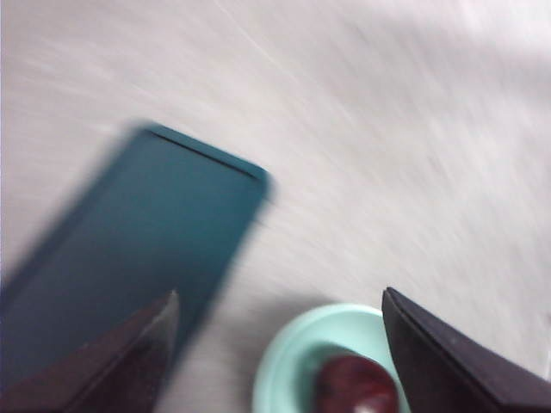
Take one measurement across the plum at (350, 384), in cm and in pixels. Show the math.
Real size ≈ 5.2 cm
Edges: (316, 384), (394, 384)
Apparent size = 394 − 316 = 78 px
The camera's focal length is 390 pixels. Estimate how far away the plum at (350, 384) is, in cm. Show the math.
Distance = focal length × real size / apparent size = 390 × 5.2 / 78 = 26.0 cm
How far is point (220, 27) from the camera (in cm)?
47.5
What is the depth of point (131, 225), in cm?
34.5
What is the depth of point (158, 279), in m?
0.322
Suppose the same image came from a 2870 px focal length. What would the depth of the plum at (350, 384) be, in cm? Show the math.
Distance = focal length × real size / apparent size = 2870 × 5.2 / 78 = 191.3 cm
